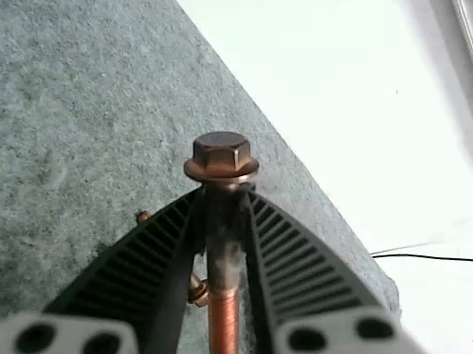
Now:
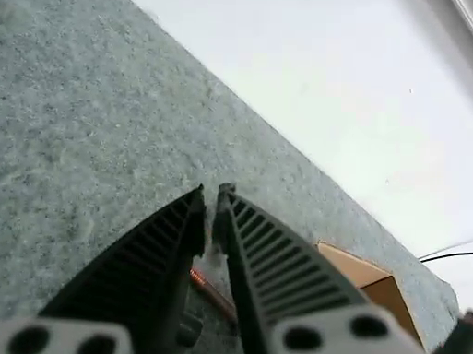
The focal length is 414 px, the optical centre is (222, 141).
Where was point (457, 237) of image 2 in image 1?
[411, 239]
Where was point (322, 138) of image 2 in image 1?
[302, 124]
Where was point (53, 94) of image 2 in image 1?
[41, 29]
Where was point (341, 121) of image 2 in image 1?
[325, 110]
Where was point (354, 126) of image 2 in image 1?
[336, 117]
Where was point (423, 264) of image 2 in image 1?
[374, 259]
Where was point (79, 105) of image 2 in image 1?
[66, 46]
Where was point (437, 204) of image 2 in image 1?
[399, 205]
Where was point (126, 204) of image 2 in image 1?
[102, 157]
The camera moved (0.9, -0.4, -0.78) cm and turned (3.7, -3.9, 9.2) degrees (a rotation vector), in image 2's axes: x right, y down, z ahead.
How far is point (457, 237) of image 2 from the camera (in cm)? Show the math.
In image 1: (411, 239)
Lens distortion: small
With the camera's turn undone = (411, 239) rotated by (-3.7, 3.9, -9.2) degrees = (466, 236)
Parallax in x = 466 - 457 = 9 px, too small to triangulate
Depth ≈ 66.6 cm
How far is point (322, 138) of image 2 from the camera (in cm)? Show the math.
In image 1: (302, 124)
Lens distortion: small
With the camera's turn undone = (302, 124) rotated by (-3.7, 3.9, -9.2) degrees = (330, 136)
Parallax in x = 330 - 322 = 8 px, too small to triangulate
Depth ≈ 54.1 cm
